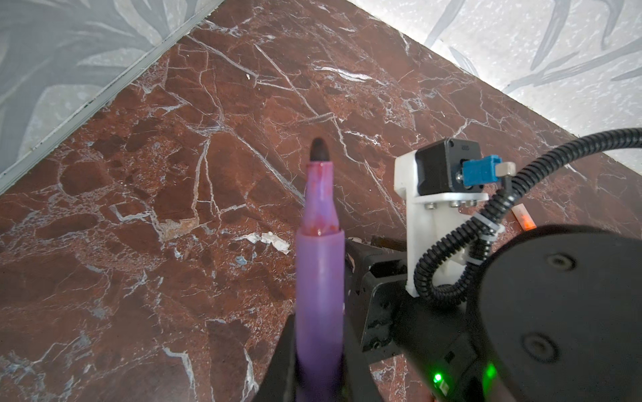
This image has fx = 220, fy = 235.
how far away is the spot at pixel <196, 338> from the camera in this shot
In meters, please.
0.188 metres.
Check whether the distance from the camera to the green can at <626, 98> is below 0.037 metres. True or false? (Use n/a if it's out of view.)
n/a
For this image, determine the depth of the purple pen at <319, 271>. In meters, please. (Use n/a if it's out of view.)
0.064 metres.
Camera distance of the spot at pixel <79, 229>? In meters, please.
0.194 metres.
